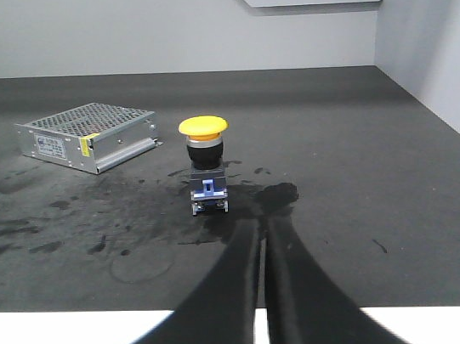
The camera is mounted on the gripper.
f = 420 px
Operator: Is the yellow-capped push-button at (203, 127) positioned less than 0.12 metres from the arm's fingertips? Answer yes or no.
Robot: No.
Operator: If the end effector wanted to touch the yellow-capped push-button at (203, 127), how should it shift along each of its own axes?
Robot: Left 0.044 metres / down 0.036 metres / forward 0.215 metres.
